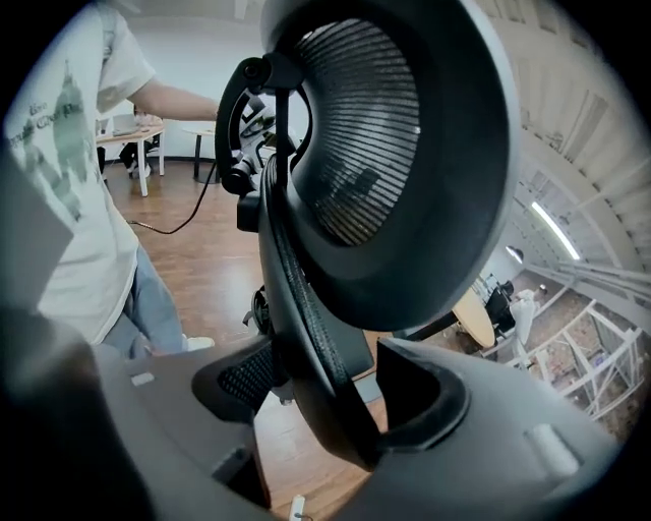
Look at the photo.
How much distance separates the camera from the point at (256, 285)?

About 122.4 cm.

